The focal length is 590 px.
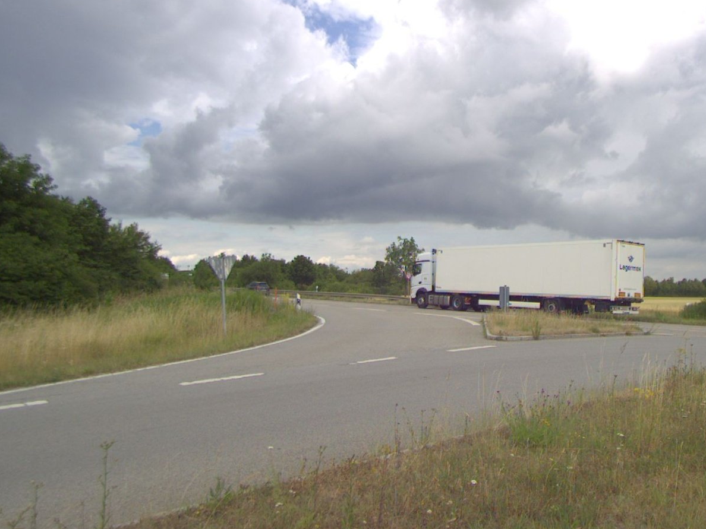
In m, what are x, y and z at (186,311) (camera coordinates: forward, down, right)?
(18.40, 1.40, -5.02)

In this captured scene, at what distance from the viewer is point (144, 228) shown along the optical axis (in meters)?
39.8

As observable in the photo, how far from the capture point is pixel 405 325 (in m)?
18.7

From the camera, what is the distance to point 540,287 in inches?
1231

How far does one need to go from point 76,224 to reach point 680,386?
3484 centimetres

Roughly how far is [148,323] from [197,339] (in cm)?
398

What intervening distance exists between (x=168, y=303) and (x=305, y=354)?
11218 mm

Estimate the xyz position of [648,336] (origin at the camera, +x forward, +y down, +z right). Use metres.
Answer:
(14.83, 1.84, 7.85)

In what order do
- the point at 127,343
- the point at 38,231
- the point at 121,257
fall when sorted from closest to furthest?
the point at 127,343
the point at 38,231
the point at 121,257

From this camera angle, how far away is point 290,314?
22.4 meters

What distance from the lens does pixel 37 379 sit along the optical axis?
9.72m

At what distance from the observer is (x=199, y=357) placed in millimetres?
11952

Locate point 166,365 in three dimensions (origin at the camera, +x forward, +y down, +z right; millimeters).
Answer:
(10897, 1747, -3307)

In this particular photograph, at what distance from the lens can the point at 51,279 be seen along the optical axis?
26.1 meters

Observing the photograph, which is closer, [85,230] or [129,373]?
[129,373]

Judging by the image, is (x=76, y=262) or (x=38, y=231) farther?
(x=76, y=262)

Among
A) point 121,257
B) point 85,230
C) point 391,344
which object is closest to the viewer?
point 391,344

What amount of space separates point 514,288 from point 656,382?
85.3 feet

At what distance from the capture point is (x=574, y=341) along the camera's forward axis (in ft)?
44.4

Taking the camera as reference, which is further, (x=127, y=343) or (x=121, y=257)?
(x=121, y=257)

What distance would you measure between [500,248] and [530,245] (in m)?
2.33

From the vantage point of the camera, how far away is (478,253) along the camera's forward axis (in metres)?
35.4

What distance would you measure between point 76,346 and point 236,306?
9.36 m
